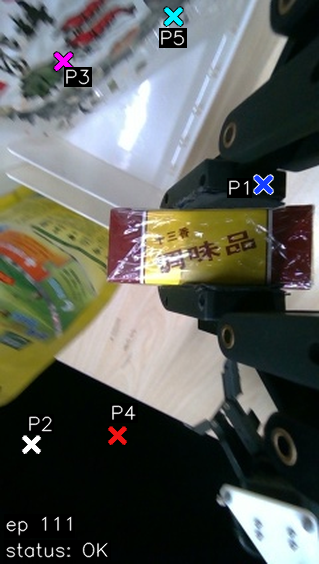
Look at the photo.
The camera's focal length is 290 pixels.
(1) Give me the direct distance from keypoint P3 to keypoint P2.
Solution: 102.3 centimetres
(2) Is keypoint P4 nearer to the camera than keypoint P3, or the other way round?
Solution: Keypoint P3
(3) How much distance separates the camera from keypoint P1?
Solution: 7.6 centimetres
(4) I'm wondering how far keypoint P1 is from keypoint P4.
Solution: 108.4 centimetres
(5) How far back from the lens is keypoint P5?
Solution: 17.0 centimetres
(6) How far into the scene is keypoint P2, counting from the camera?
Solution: 89.0 centimetres
